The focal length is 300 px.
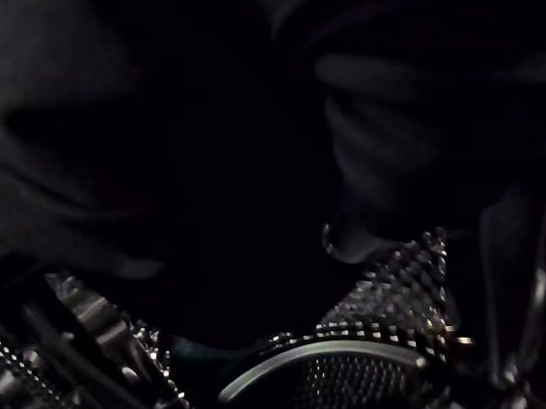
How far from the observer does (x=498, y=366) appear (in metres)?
0.147

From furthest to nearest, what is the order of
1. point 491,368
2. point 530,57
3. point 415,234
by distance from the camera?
point 491,368
point 415,234
point 530,57

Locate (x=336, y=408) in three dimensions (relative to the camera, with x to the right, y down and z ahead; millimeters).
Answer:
(104, 337, 486)

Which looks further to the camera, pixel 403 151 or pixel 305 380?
pixel 305 380

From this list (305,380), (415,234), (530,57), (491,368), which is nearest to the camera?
(530,57)

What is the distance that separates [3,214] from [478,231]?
154 mm

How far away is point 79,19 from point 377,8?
0.051 metres

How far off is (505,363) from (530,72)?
0.158 meters

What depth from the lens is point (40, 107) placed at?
0.206ft

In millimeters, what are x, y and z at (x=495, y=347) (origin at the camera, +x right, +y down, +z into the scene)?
(109, 70, 143)

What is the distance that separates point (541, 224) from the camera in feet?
0.334

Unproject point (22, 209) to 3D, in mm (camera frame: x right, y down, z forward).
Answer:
(-62, 1, 76)

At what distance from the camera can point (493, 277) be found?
4.84 inches

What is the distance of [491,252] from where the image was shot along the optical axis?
4.62 inches

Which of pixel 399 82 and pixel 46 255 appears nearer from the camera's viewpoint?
pixel 399 82

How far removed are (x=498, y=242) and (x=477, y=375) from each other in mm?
104

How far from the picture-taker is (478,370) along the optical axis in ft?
0.538

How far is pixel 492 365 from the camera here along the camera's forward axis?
14.9 centimetres

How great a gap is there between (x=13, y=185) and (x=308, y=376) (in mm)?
484

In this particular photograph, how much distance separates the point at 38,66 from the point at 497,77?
8.3 centimetres

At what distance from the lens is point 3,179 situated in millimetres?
72

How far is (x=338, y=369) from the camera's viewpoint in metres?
0.489

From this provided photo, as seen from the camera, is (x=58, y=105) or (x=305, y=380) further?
(x=305, y=380)
